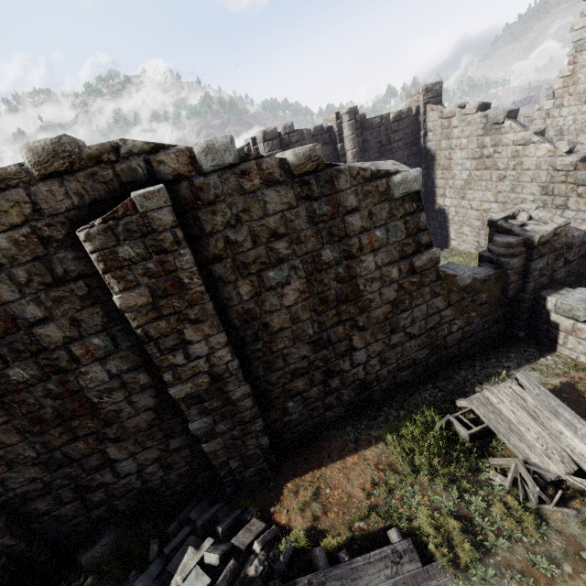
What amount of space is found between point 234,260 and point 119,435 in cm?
421

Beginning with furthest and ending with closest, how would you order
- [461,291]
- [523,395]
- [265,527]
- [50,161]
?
[461,291] > [523,395] > [265,527] > [50,161]

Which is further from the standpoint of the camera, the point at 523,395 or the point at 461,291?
the point at 461,291

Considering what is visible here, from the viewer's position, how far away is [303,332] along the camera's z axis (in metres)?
6.48

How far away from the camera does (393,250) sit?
6543 millimetres

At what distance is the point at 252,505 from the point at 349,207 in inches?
264

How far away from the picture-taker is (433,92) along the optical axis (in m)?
15.0

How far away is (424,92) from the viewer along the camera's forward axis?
14883mm

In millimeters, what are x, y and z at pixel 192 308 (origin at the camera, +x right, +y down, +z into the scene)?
(-1707, 257, 4988)

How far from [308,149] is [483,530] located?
7.32m

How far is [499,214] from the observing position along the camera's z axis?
8445 millimetres

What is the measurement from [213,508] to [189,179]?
22.2 ft

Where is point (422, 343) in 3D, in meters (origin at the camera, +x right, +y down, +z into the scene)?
(3.54, 1.39, 8.02)

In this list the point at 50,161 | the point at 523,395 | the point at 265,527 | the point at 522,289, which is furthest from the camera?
the point at 522,289

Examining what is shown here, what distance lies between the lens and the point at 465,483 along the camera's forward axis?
5.77 m

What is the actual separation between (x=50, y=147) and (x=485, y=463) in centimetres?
932

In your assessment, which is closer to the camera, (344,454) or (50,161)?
(50,161)

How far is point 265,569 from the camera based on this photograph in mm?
5145

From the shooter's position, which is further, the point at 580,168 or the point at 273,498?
the point at 580,168

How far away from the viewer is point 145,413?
584 centimetres

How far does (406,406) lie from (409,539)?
131 inches

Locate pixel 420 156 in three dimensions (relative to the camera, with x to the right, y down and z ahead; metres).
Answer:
(7.11, -7.62, 16.31)

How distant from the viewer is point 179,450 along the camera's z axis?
6488 millimetres
